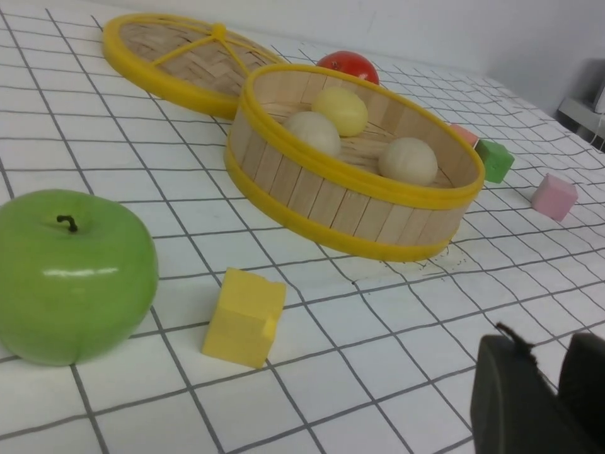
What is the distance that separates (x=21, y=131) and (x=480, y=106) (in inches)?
28.94

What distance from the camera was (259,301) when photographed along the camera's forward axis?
0.303 meters

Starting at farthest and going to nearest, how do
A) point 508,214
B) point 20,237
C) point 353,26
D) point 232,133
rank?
point 353,26
point 508,214
point 232,133
point 20,237

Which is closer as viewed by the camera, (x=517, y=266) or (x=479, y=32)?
(x=517, y=266)

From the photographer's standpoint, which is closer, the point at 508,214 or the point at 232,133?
the point at 232,133

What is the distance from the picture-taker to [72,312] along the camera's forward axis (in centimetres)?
24.0

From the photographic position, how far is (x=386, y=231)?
0.414m

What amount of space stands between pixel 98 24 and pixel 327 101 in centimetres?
26.9

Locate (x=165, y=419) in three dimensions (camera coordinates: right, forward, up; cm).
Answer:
(-6.4, 26.7, -8.9)

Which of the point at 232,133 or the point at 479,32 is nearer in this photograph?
the point at 232,133

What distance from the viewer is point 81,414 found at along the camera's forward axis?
25.4cm

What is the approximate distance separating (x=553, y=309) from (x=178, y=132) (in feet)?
1.138

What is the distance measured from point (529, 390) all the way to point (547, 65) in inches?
52.96

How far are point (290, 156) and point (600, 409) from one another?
1.070 ft

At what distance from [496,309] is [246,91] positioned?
0.844 ft

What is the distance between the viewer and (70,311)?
239 mm

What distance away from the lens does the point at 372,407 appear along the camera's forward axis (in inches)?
12.35

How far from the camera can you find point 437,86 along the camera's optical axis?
95.0 cm

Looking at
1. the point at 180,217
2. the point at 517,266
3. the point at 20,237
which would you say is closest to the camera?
the point at 20,237

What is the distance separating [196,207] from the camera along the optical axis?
0.411m

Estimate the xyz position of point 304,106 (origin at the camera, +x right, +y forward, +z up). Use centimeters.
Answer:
(0.2, 56.0, 11.8)

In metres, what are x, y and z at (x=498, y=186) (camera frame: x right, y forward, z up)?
(0.227, 0.652, 0.047)

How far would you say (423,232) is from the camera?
42.9 centimetres
